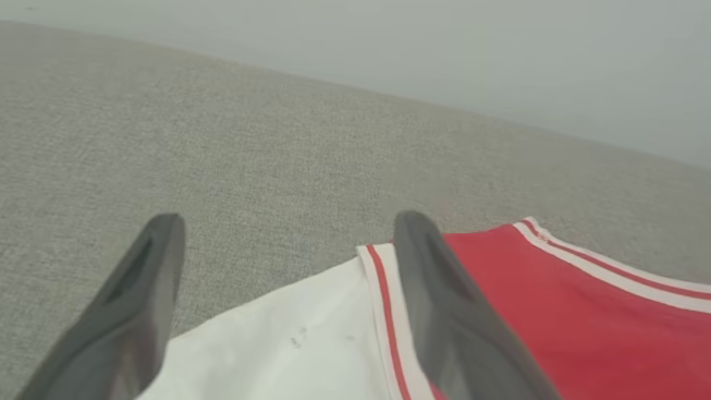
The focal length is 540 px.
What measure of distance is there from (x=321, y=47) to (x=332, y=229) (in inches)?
13.60

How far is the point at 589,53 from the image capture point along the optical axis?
0.569 meters

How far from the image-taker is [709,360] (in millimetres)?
246

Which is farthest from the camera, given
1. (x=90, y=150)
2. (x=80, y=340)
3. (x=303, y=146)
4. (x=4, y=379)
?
(x=303, y=146)

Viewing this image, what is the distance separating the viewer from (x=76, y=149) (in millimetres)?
275

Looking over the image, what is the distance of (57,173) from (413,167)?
20.1 cm

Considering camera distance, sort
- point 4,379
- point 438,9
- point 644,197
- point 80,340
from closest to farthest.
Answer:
point 80,340
point 4,379
point 644,197
point 438,9

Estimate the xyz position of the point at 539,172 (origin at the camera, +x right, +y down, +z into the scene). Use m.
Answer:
(0.121, -0.018, 0.367)

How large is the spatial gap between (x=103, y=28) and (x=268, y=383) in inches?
19.77

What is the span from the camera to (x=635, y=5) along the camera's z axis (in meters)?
0.540

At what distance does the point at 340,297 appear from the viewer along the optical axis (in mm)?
235

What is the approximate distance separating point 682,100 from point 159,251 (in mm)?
652

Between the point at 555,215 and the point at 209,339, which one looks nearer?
the point at 209,339

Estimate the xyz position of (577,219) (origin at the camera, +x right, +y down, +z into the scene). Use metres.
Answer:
(0.131, 0.011, 0.330)

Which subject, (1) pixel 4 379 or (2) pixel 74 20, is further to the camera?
(2) pixel 74 20

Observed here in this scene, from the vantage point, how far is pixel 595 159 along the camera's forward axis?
406 millimetres

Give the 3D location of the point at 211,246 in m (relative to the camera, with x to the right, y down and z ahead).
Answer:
(-0.067, 0.021, 0.242)

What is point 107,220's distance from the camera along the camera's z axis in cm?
24.1

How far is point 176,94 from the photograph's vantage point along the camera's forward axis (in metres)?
0.348

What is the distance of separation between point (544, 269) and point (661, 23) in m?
0.403

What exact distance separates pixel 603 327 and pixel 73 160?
0.895 ft

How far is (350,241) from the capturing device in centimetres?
26.7

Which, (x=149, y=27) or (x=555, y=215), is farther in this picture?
(x=149, y=27)
